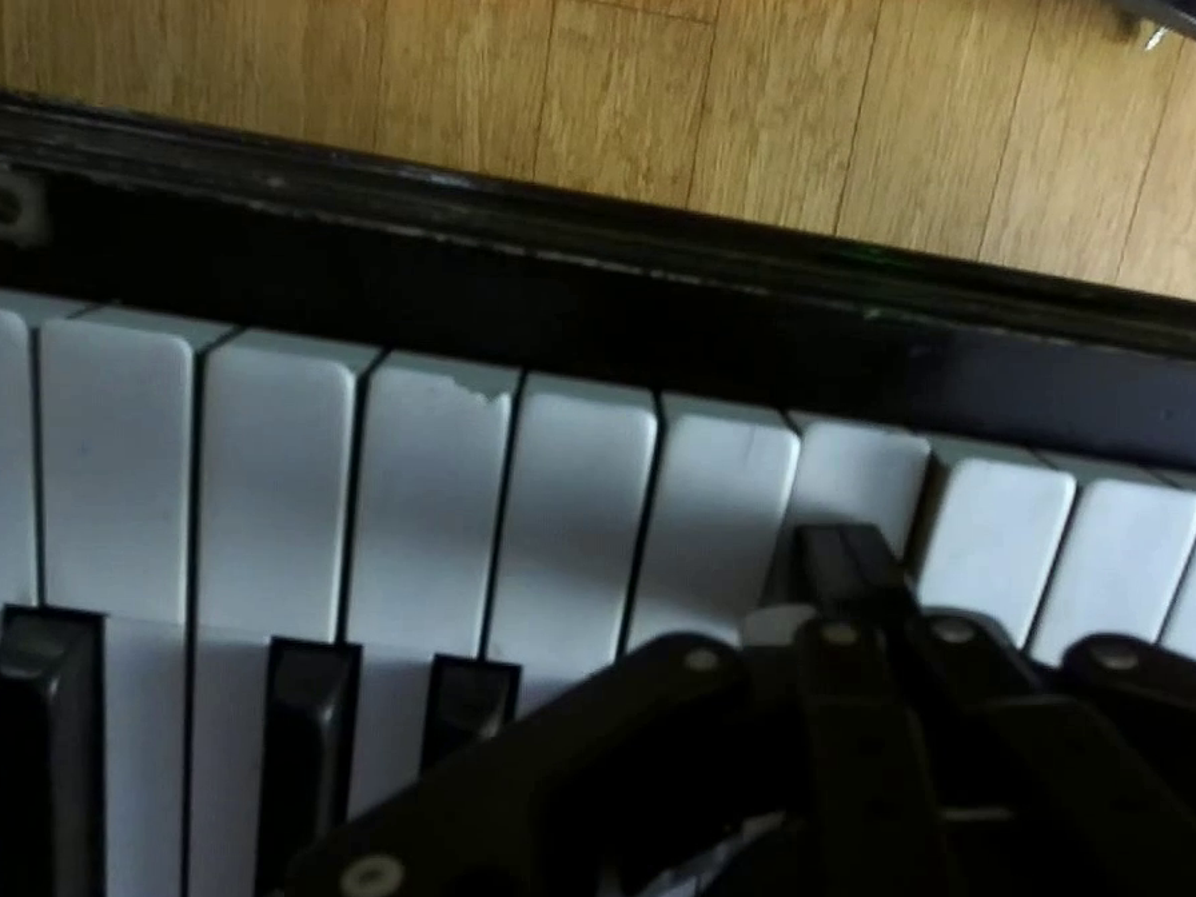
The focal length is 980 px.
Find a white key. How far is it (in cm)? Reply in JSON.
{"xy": [861, 467], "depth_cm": 16.1}
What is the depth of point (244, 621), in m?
0.161
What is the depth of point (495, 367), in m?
0.167
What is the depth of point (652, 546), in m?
0.162
